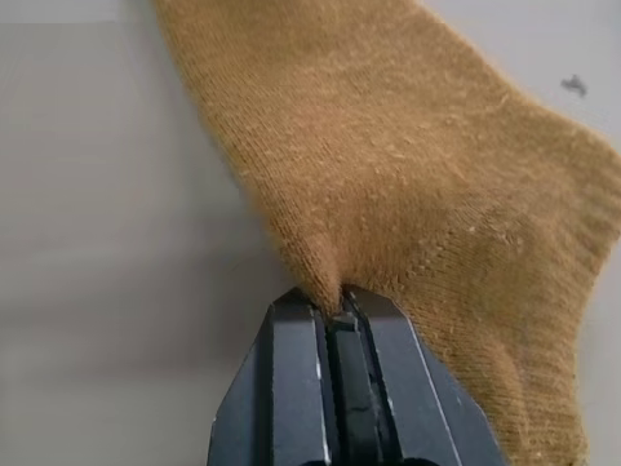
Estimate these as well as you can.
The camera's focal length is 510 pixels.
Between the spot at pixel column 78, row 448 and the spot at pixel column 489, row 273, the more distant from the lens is the spot at pixel column 489, row 273.
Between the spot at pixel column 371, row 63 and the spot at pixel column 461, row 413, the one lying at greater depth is the spot at pixel column 371, row 63.
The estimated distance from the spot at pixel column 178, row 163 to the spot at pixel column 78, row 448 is 0.06 meters.
